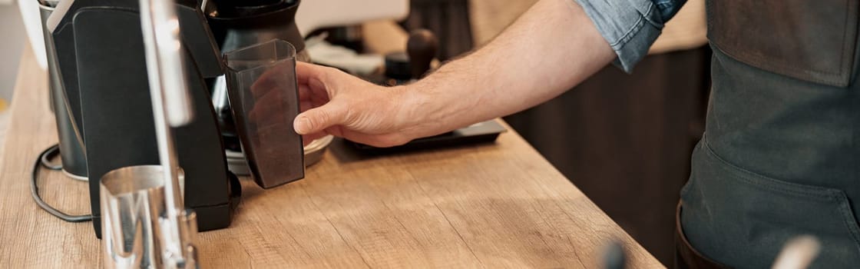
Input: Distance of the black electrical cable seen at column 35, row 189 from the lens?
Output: That's 1.29 m.
